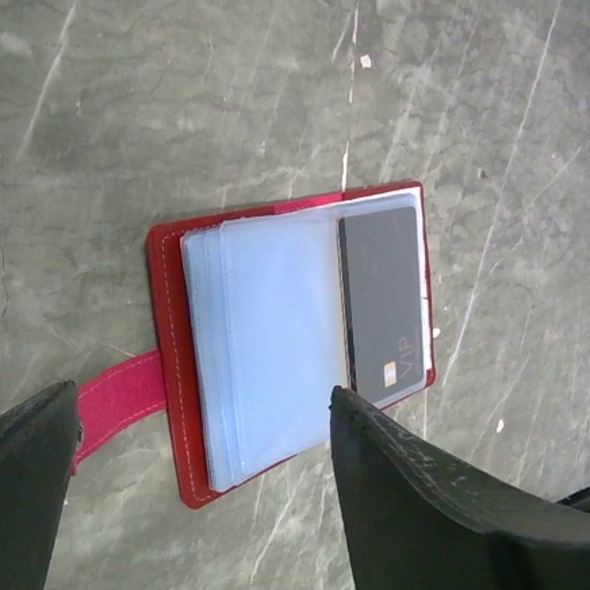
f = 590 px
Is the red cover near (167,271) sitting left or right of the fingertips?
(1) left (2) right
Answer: 1
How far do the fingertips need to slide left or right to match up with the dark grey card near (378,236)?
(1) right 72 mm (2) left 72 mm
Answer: 1
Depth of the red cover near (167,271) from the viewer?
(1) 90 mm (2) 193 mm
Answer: 2
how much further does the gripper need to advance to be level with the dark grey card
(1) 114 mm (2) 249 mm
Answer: 1
